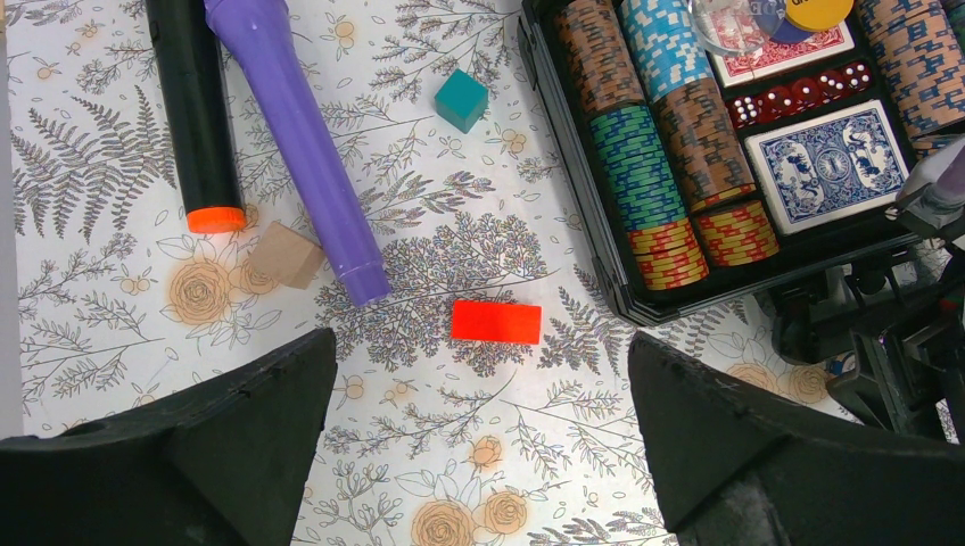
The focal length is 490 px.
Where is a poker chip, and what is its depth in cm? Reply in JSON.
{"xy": [587, 25], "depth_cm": 29.5}
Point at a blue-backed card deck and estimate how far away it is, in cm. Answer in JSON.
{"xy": [829, 164], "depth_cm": 30.4}
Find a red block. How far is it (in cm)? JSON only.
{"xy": [504, 323], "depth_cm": 30.3}
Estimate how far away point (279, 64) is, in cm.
29.1
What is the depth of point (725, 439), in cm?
8.7
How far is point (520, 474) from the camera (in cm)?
31.0
